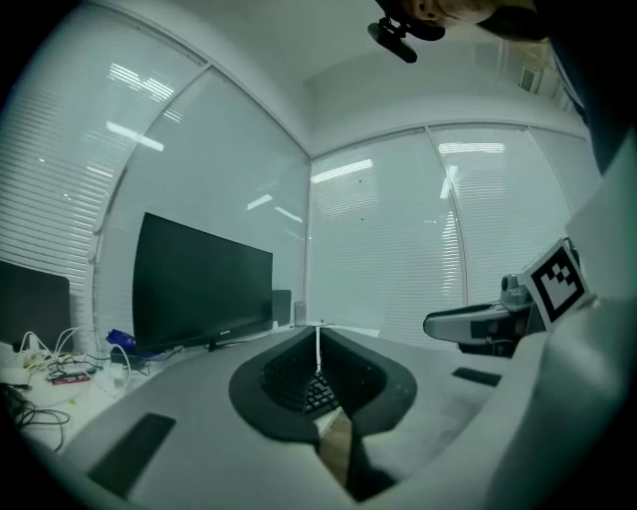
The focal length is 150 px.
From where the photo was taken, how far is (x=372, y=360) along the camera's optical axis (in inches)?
2.37

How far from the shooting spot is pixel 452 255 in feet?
2.543

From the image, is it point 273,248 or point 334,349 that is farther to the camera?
point 273,248

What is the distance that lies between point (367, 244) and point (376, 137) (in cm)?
106.3

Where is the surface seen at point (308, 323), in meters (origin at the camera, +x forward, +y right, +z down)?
(1.089, -0.079, 0.525)

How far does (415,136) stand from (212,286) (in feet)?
5.822

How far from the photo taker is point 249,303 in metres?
0.620

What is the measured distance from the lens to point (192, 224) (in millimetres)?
550

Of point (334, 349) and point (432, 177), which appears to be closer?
point (334, 349)

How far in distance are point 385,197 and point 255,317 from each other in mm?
1165

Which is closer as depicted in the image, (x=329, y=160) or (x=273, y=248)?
(x=273, y=248)

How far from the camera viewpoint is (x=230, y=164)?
708mm

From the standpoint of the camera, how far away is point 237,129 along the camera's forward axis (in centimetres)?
72.3

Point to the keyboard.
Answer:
(319,393)

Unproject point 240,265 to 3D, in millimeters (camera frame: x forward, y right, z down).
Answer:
(595, -330, 46)

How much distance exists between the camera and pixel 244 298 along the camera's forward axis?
1.954ft

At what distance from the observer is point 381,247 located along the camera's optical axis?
1.015 meters

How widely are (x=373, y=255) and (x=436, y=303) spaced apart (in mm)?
524
